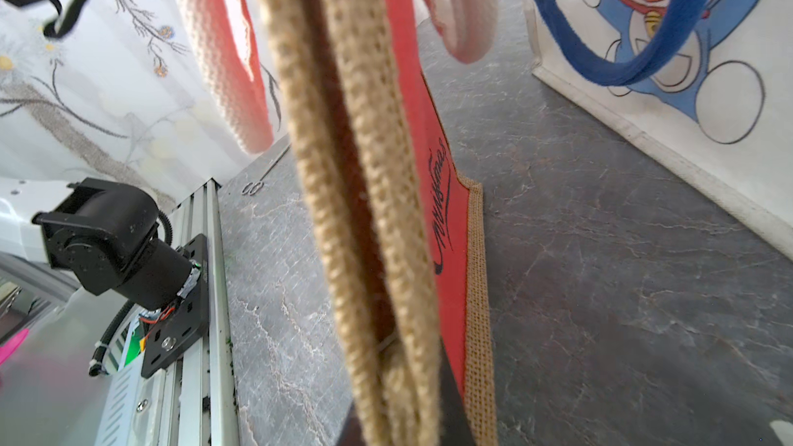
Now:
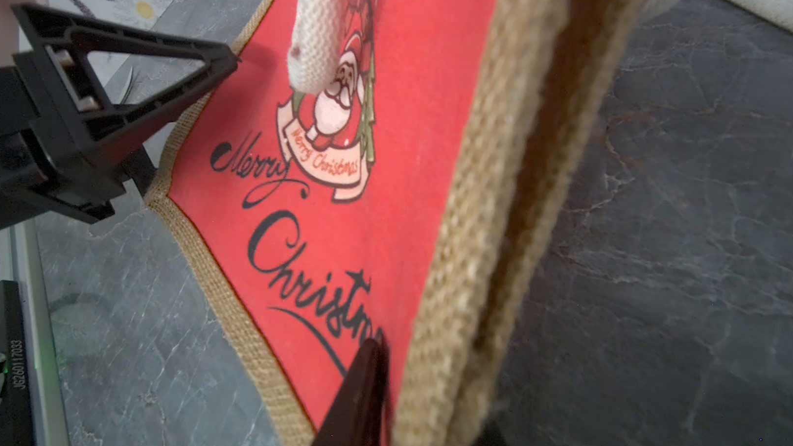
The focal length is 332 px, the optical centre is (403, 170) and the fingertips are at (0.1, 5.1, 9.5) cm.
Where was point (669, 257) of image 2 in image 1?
[539, 215]
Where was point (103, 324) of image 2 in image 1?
[256, 255]
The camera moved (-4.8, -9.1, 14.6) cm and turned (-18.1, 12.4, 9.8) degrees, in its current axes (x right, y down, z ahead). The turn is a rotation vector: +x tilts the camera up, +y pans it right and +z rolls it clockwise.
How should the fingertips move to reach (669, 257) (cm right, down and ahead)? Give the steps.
Match in image 1: (539, 215)
Lens distortion: small
Without the rotation = (539, 215) rotated by (18.1, -12.4, -9.8) degrees = (459, 93)
Disparity in x = 459 − 669 = -210 px
Pixels from centre = 459 − 403 = 56 px
Depth = (focal length × move right − pixels from centre × move ahead) / disparity = (332 × (-4.8) − 56 × 14.6) / (-210) = (-1593.6 − 817.6) / (-210) = -2411.2 / (-210) = 11.5 cm
Right of the camera = (x − centre x) × depth / focal length = (669 − 403) × 11.5 / 332 = 9.2 cm
Down from the camera = (y − centre y) × depth / focal length = (257 − 170) × 11.5 / 332 = 3.0 cm
Offset = (right, down, depth) − fingertips = (9.2, 3.0, 11.5) − (0.1, 5.1, 9.5) = (9.1, -2.1, 2.0) cm
Would the fingertips close on that exact spot? no
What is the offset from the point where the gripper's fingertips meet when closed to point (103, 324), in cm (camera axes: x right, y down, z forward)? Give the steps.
Match in image 1: (256, 255)
Lens distortion: small
Without the rotation = (256, 255) rotated by (18.1, -12.4, -9.8) degrees = (178, 184)
Disparity in y = 184 − 324 = -140 px
Pixels from centre = 184 − 170 = 14 px
Depth = (focal length × move down − pixels from centre × move ahead) / disparity = (332 × (-9.1) − 14 × 14.6) / (-140) = (-3021.2 − 204.4) / (-140) = -3225.6 / (-140) = 23.0 cm
Right of the camera ≈ -20.9 cm
Down from the camera ≈ 10.1 cm
Offset = (right, down, depth) − fingertips = (-20.9, 10.1, 23.0) − (0.1, 5.1, 9.5) = (-21.0, 5.0, 13.5) cm
Would the fingertips close on that exact spot? no
